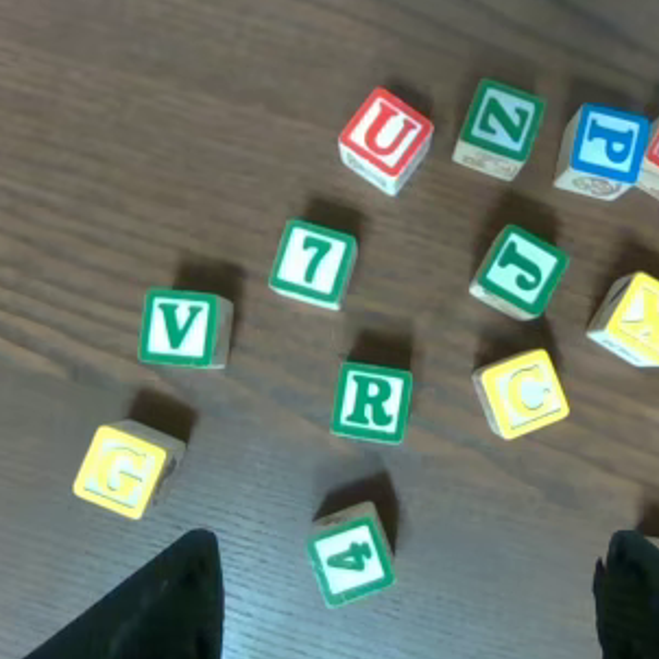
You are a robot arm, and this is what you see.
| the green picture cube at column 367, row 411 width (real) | 3.0 cm |
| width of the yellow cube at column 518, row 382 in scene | 3.3 cm |
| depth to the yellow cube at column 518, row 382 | 29.1 cm |
